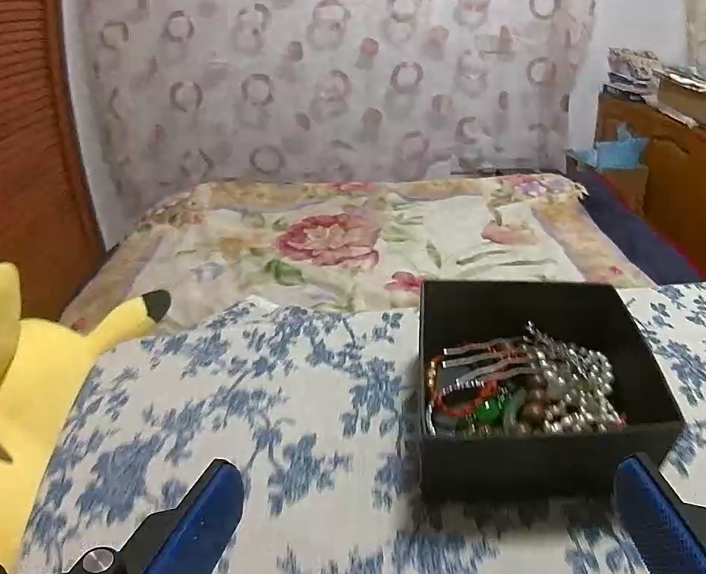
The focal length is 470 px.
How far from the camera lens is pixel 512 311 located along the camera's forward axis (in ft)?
0.948

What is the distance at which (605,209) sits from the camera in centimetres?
118.8

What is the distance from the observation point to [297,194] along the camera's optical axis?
1376mm

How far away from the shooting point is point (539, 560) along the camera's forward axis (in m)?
0.179

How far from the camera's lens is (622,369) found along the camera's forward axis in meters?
0.244

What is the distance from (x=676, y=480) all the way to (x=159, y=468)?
304 millimetres

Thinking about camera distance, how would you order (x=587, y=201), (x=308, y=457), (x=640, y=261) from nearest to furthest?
(x=308, y=457), (x=640, y=261), (x=587, y=201)

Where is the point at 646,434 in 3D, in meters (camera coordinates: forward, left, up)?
(0.172, -0.131, -0.066)

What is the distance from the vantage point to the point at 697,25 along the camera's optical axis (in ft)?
4.626

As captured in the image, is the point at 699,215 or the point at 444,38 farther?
the point at 444,38

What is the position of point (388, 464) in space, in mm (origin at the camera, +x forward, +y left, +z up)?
(241, -17, -97)

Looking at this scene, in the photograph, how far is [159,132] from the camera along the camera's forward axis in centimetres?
191.6

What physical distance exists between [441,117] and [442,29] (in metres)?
0.416

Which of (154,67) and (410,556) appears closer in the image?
(410,556)

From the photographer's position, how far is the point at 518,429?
9.05 inches

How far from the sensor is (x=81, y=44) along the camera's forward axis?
5.406 feet

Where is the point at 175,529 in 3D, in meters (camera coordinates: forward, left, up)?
(0.079, 0.037, -0.047)

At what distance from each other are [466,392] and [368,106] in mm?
1893

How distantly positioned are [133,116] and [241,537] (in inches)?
83.40

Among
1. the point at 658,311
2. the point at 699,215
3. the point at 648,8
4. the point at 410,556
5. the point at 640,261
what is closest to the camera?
the point at 410,556

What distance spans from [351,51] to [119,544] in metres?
1.988

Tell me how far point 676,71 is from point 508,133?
84.5 cm

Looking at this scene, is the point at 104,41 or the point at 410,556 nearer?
the point at 410,556
